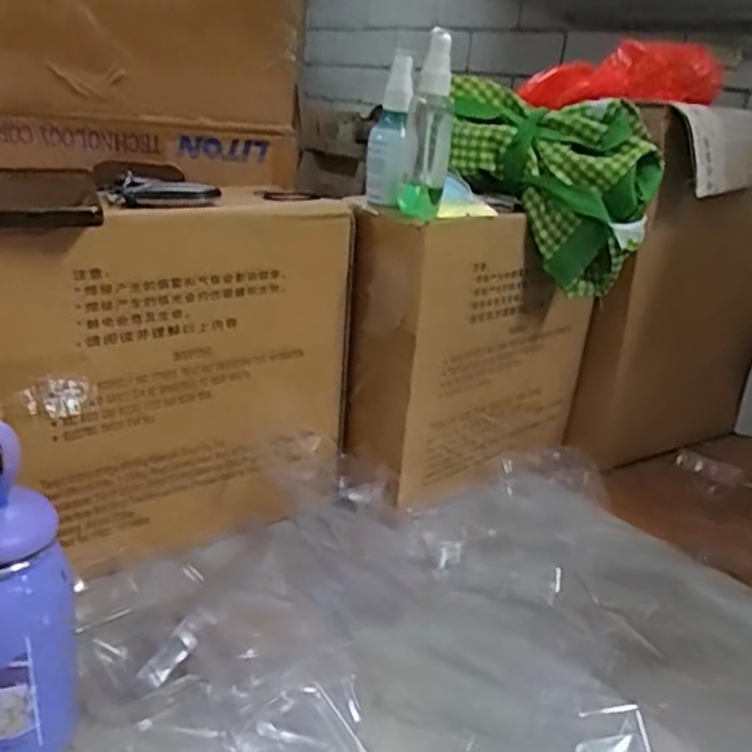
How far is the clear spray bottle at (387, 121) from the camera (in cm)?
61.0
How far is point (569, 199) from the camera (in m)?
0.627
